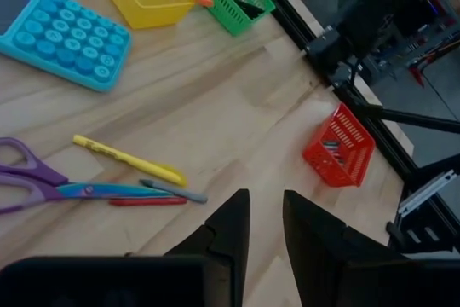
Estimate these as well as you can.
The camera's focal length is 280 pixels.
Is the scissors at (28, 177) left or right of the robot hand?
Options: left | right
left
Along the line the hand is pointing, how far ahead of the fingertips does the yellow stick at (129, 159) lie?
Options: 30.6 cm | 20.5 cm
20.5 cm
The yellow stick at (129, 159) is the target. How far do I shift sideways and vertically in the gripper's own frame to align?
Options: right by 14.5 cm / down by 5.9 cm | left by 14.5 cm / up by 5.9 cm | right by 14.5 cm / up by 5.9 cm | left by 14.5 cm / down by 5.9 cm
left by 14.5 cm / down by 5.9 cm
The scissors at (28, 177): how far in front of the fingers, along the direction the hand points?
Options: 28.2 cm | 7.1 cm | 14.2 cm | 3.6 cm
14.2 cm
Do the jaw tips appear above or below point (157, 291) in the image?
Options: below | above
above
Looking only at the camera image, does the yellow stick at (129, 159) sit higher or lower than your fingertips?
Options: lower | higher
higher
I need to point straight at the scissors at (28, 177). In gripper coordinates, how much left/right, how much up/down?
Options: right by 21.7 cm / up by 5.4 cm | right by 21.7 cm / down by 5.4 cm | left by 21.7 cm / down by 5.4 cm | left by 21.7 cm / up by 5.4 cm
left by 21.7 cm / down by 5.4 cm
